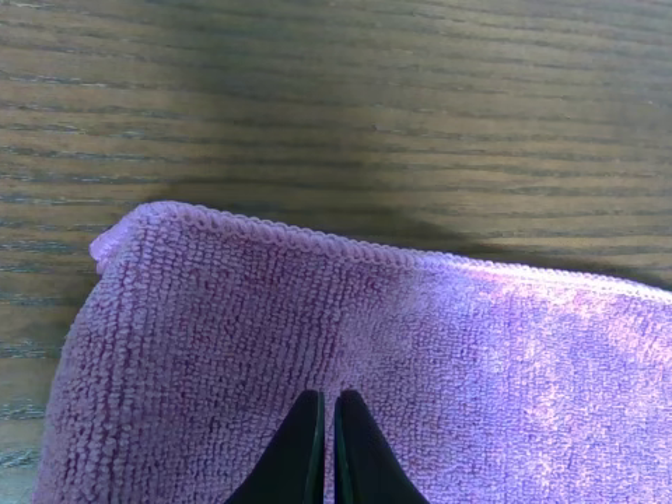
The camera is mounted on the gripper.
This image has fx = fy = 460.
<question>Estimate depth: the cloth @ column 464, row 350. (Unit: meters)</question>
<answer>Maybe 0.126 m.</answer>
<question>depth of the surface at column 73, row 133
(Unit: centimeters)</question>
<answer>It's roughly 10.7 cm from the lens.</answer>
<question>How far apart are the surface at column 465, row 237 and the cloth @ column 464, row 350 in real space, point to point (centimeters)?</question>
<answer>I'd say 3.5 cm.</answer>
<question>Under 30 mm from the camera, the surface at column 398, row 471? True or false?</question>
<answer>false</answer>
